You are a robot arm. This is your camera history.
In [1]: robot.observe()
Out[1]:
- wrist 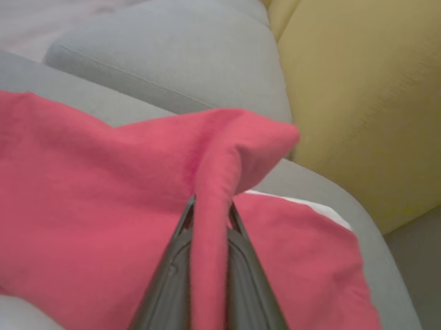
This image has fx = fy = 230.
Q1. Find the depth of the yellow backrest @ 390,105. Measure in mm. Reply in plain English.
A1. Maybe 381 mm.

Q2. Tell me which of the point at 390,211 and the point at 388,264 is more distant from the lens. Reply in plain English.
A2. The point at 390,211 is more distant.

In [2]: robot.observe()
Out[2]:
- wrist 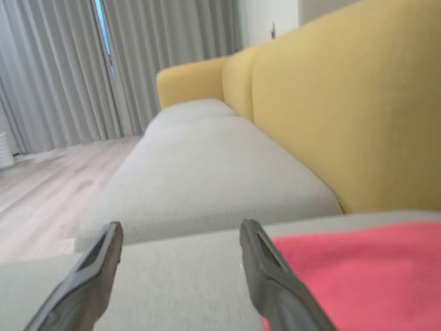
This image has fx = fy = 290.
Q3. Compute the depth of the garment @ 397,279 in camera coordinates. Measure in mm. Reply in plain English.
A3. Approximately 213 mm.

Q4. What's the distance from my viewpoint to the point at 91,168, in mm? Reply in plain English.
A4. 2360 mm, roughly.

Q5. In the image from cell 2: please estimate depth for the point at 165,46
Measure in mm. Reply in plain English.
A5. It's roughly 3444 mm from the lens.

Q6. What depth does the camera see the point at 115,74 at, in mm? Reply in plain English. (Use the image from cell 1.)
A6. 428 mm.

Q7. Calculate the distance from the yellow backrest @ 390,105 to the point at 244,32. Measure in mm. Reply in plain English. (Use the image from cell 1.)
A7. Roughly 783 mm.

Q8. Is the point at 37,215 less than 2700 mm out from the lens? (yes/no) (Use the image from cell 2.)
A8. Yes

